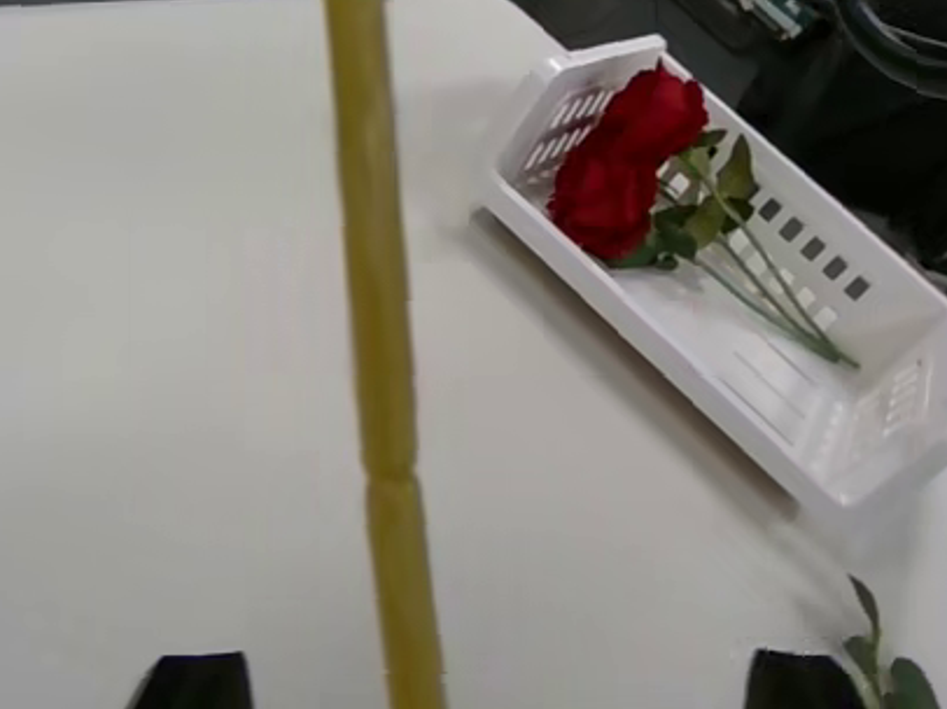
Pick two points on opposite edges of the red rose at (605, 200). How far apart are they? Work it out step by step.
Real size ≈ 7.6 cm
Edge pixels: (558, 176), (649, 223)
Apparent size = √((649 - 558)² + (223 - 176)²) = 102 px
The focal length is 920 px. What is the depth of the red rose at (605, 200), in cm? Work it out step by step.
Depth = focal length · real size / apparent size = 920 · 7.6 / 102 = 68.5 cm
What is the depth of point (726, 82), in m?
3.968
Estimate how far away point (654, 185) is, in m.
0.688
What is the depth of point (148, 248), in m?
0.459
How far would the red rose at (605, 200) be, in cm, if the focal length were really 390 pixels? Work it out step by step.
Depth = focal length · real size / apparent size = 390 · 7.6 / 102 = 29.1 cm
